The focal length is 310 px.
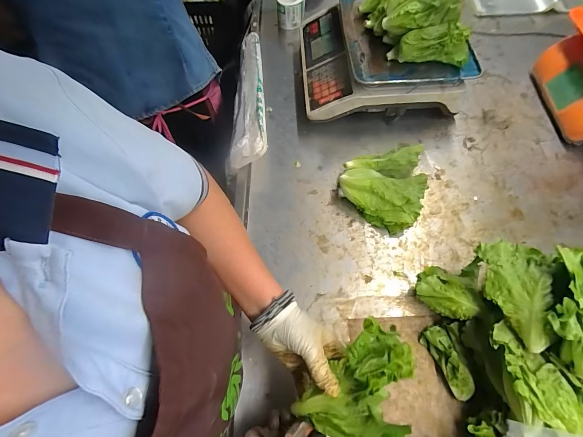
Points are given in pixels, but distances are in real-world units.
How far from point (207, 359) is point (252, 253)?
17.8 centimetres

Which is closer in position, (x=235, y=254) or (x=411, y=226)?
(x=235, y=254)

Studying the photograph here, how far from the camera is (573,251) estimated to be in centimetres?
35.8

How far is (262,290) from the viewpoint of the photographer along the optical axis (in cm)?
38.3

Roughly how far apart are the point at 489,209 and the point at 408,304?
244 mm

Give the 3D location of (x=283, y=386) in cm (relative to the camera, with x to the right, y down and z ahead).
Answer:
(-1.1, 24.5, 44.6)

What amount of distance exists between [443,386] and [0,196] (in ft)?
1.733

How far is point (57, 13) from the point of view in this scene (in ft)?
1.783

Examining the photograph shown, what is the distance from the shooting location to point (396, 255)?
530 millimetres

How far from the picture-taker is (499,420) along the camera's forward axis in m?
0.370

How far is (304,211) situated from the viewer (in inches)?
22.87

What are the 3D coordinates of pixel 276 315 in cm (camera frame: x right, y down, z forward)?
(-1.7, 11.5, 36.4)

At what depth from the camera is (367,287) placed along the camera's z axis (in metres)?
0.508

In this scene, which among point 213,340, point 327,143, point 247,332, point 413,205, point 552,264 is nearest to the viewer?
point 213,340

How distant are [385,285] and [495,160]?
349mm

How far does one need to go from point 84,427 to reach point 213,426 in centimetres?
10.8

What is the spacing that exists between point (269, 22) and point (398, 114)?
0.458 metres

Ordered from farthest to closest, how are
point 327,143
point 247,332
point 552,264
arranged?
point 327,143 > point 247,332 > point 552,264

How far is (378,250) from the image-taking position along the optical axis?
0.537m

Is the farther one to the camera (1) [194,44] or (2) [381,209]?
(1) [194,44]

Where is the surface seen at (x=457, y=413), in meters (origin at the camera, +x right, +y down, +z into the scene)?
(0.230, 0.270, 0.425)

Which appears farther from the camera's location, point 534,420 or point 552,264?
point 552,264

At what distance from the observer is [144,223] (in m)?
0.224
